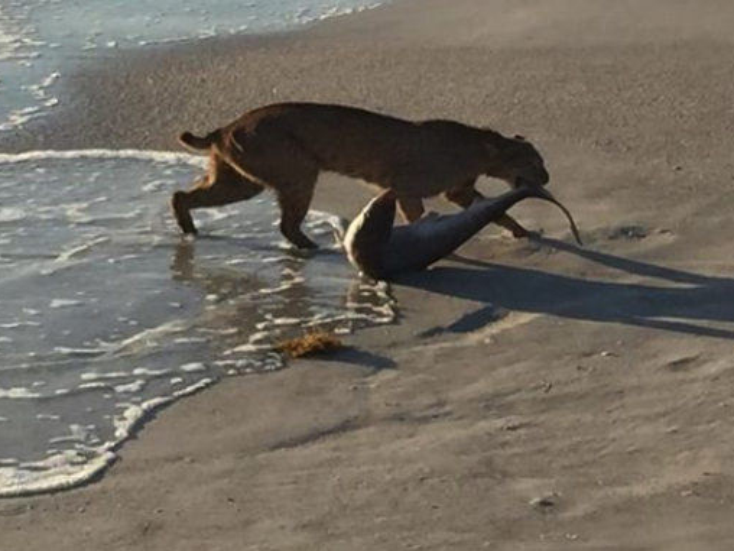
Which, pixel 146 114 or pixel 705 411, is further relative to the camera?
pixel 146 114

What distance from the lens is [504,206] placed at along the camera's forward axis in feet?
32.0

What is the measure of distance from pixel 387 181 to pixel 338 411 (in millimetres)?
2924

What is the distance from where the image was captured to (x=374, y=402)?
775 centimetres

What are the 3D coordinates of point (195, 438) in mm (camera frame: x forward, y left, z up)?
(7448, 621, -592)

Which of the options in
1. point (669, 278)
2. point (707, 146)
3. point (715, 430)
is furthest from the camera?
point (707, 146)

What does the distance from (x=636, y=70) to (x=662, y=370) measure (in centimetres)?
600

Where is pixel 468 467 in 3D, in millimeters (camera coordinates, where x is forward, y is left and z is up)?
(6830, -339, -639)

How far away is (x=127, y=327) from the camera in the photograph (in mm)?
8888

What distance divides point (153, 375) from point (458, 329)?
1.36 meters

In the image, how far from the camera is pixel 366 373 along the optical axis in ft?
26.8

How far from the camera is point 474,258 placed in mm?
9935

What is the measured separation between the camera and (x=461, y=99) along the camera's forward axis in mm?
13130

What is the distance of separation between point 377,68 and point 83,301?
5333 millimetres

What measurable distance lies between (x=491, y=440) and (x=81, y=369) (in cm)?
199

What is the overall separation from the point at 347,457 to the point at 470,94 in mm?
6417

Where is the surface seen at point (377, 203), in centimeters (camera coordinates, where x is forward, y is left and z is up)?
(955, -5, 34)

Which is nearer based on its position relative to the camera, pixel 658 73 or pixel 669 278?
pixel 669 278

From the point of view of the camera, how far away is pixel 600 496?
6.40m

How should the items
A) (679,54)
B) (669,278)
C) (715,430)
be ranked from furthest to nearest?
(679,54) > (669,278) > (715,430)

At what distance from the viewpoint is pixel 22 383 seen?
8.13 metres

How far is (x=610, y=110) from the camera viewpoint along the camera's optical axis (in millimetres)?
12524

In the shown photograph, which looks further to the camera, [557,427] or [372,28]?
[372,28]
